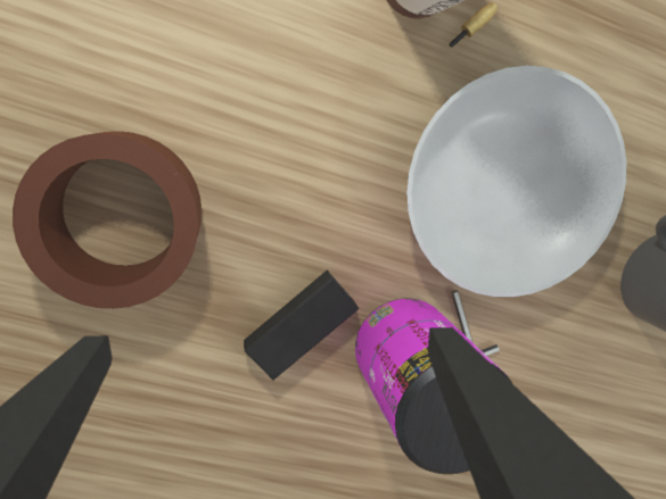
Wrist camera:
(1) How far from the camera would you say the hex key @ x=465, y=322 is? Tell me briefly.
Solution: 0.420 metres, roughly.
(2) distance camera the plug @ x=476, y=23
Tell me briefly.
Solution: 0.363 metres from the camera.
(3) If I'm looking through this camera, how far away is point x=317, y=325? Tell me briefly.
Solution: About 0.380 metres.
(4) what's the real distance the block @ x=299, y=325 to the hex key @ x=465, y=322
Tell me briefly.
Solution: Around 0.129 metres.
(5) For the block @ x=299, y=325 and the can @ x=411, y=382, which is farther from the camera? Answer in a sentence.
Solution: The more distant is the block.
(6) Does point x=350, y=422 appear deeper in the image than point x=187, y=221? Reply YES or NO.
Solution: YES
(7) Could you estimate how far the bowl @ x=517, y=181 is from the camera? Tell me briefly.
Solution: Roughly 0.401 metres from the viewpoint.
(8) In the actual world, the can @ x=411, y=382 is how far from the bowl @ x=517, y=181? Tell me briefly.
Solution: Just about 0.178 metres.
